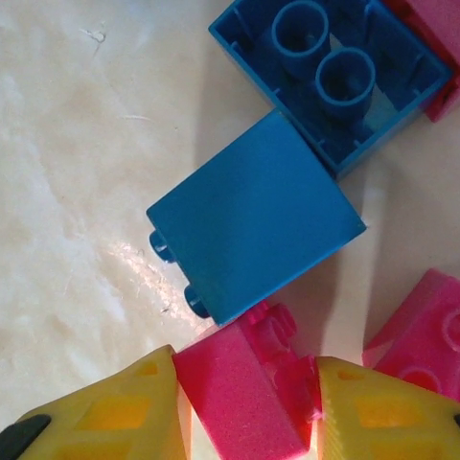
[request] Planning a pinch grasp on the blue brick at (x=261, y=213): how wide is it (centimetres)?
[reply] 3.8 centimetres wide.
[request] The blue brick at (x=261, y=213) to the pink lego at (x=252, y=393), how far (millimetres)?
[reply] Approximately 39 millimetres.
